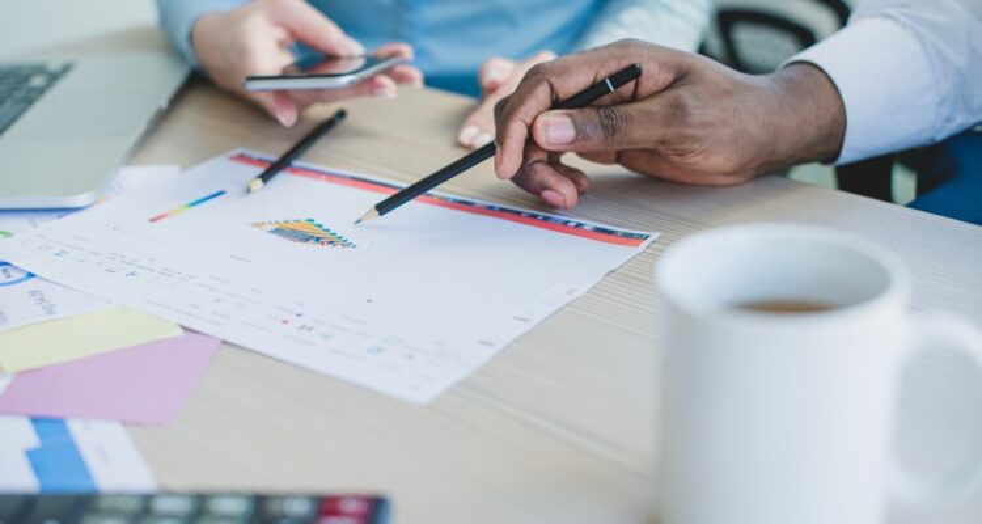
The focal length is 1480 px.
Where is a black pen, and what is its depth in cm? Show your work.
Position in the image: (489, 148)
Edge pixels: (355, 222), (640, 67)
Apparent size = sqrt((640 - 355)^2 + (222 - 67)^2) = 324 px
True size ≈ 15.5 cm
Depth = focal length * true size / apparent size = 1480 * 15.5 / 324 = 70.8 cm
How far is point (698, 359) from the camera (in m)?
0.472
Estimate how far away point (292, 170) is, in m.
0.782
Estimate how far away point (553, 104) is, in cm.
71.5
